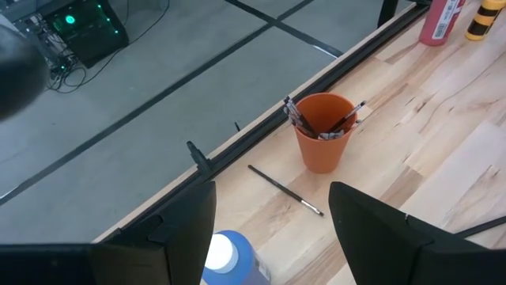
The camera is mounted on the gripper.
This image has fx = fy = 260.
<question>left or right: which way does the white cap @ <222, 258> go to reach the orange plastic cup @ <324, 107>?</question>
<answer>right</answer>
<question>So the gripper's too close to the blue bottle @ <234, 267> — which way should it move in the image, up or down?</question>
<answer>up</answer>
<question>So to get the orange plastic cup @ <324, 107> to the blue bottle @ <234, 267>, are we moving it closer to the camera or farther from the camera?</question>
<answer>closer</answer>
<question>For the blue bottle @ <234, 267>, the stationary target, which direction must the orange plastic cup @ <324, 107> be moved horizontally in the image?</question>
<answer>left</answer>
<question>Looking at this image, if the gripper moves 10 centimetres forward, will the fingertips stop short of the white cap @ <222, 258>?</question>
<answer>no</answer>
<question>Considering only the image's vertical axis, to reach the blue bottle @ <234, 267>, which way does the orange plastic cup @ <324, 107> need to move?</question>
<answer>down</answer>
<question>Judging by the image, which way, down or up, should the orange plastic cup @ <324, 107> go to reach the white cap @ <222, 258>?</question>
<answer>down</answer>
